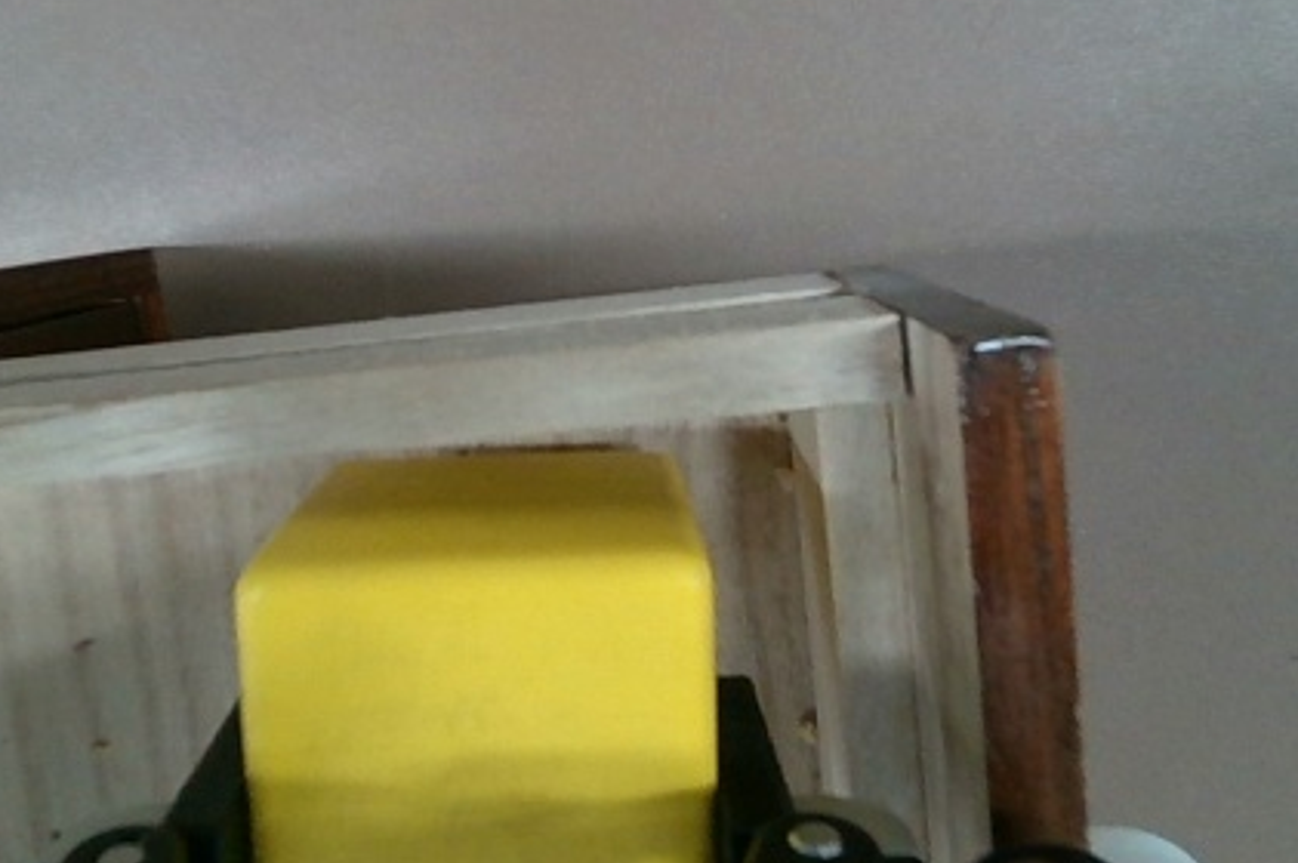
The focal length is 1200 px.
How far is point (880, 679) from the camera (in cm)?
16.8
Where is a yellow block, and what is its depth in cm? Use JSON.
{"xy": [473, 744], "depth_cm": 13.0}
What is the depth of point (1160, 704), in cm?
28.3
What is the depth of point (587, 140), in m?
0.294
